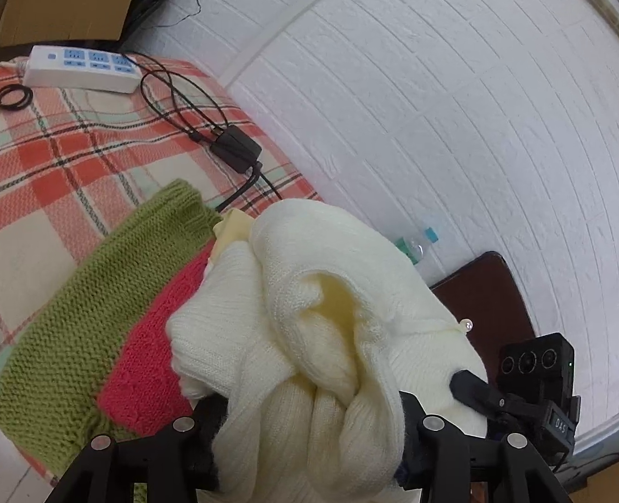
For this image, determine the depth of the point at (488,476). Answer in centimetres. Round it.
roughly 5 centimetres
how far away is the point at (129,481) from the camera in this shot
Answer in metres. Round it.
roughly 0.05 metres
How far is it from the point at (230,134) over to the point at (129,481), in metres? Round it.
roughly 0.41 metres
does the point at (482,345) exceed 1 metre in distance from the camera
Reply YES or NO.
NO
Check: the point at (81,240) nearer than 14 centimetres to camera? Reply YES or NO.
NO
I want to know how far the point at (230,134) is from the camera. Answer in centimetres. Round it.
roughly 39 centimetres
